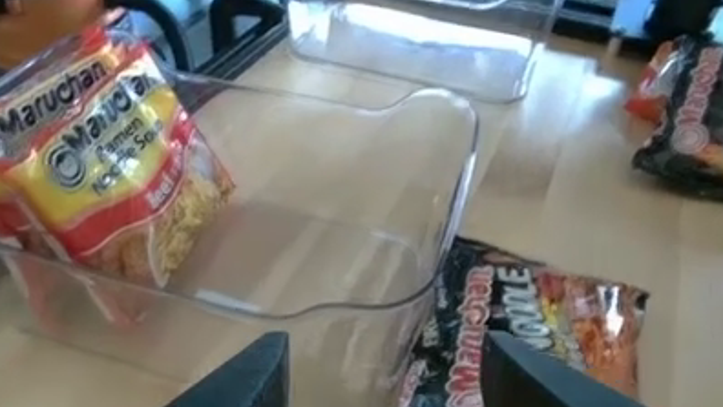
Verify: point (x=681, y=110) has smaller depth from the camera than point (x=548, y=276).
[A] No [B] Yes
A
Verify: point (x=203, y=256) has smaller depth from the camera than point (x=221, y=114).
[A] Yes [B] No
A
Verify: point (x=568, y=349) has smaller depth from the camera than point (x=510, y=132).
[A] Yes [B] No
A
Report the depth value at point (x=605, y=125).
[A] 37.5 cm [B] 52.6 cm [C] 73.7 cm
B
